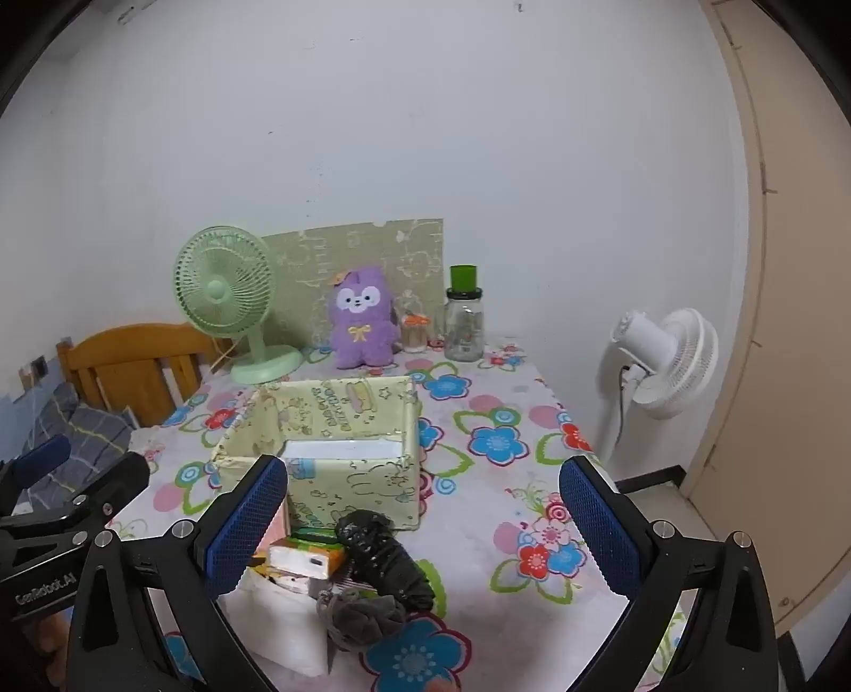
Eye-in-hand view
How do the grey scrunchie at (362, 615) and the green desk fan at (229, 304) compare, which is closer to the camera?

The grey scrunchie

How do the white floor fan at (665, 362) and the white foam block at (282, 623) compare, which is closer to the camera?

The white foam block

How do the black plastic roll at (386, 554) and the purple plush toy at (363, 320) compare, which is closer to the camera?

The black plastic roll

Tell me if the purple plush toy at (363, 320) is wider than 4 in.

Yes

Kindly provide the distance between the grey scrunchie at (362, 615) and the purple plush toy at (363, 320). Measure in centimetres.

~54.2 cm

